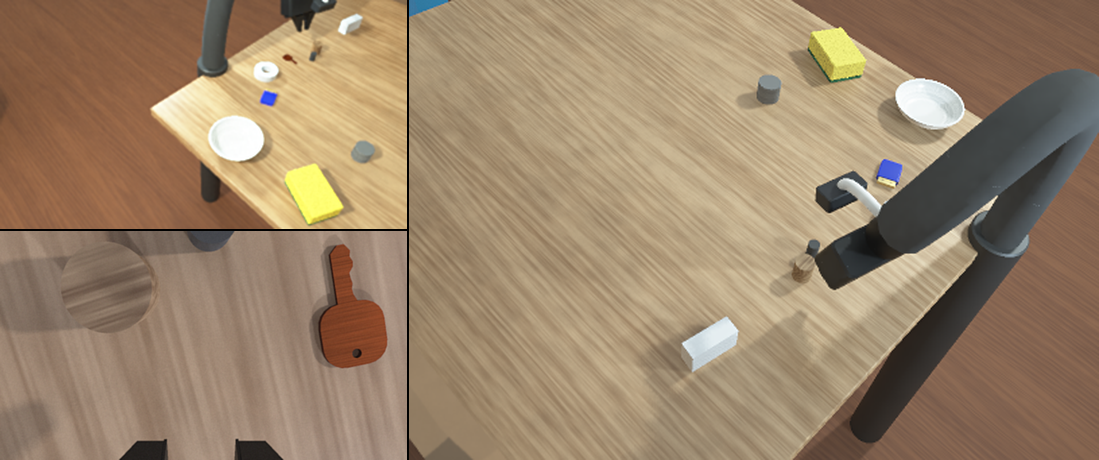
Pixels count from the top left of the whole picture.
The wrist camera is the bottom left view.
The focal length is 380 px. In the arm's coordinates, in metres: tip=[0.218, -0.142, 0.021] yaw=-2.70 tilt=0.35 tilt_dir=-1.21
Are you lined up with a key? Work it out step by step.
Key: at (350, 320)
Spot straight below the gripper: (197, 394)
Gap right in the image ≈ 0.062 m
Gap up in the image ≈ 0.030 m
Image right, in the arm's axes = (cos(yaw), sin(yaw)) = (cos(-2.70), sin(-2.70)) = (-0.904, -0.427)
Image up, in the arm's axes = (-sin(yaw), cos(yaw)) = (0.427, -0.904)
Move = gap right × image right + gap up × image up = 0.062 × (-0.904, -0.427) + 0.030 × (0.427, -0.904) = (-0.043, -0.054) m
New position = tip + move = (0.218, -0.142) + (-0.043, -0.054) = (0.175, -0.196) m
Length of the move = √((-0.043)² + (-0.054)²) = 0.069 m
Lined up (within 0.02 m)? 0.069 ≥ 0.02, so no
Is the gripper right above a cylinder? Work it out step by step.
Cylinder: at (108, 288)
Spot straight below the gripper: (197, 394)
Gap right in the image ≈ -0.028 m
Gap up in the image ≈ 0.044 m
Image right, in the arm's axes = (cos(yaw), sin(yaw)) = (cos(-2.70), sin(-2.70)) = (-0.904, -0.427)
Image up, in the arm's axes = (-sin(yaw), cos(yaw)) = (0.427, -0.904)
Move = gap right × image right + gap up × image up = -0.028 × (-0.904, -0.427) + 0.044 × (0.427, -0.904) = (0.044, -0.028) m
New position = tip + move = (0.218, -0.142) + (0.044, -0.028) = (0.262, -0.170) m
Length of the move = √(0.044² + (-0.028)²) = 0.052 m
Lined up (within 0.02 m)? 0.052 ≥ 0.02, so no
